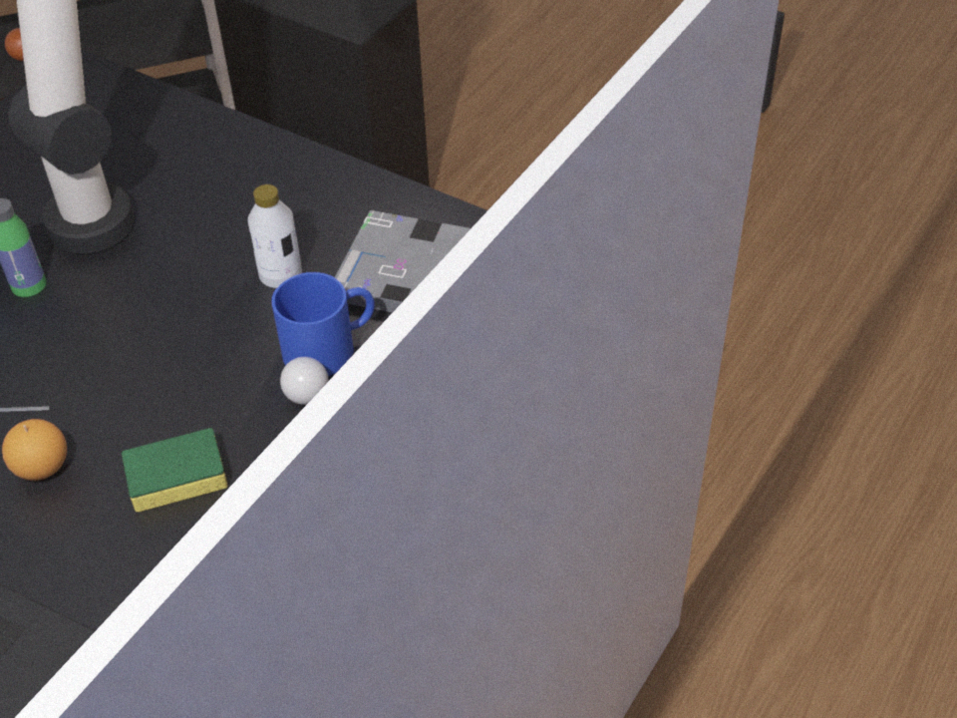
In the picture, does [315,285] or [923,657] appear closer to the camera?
[315,285]

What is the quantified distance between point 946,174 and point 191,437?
215.0 centimetres

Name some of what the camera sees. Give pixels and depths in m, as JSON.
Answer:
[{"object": "ball", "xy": [303, 379], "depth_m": 1.562}, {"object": "mug", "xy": [314, 306], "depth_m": 1.661}]

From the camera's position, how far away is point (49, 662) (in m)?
1.360

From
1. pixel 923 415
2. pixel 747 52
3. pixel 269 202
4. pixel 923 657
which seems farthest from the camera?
pixel 923 415

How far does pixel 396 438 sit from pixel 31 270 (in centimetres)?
91.5

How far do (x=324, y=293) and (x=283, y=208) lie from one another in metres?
0.126

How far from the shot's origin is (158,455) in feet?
4.970

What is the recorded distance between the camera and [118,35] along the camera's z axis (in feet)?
7.985

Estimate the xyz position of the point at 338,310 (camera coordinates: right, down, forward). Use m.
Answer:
(-0.166, -0.057, 1.576)

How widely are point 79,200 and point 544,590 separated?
2.648ft

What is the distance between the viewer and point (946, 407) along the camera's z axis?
2598mm

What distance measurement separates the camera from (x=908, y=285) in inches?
111.33

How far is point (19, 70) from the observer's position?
2.367m

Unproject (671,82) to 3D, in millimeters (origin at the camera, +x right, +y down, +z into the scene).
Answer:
(173, -249, 1197)

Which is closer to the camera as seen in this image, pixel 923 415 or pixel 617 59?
pixel 923 415

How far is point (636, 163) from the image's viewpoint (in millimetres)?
1200

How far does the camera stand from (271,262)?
5.603ft
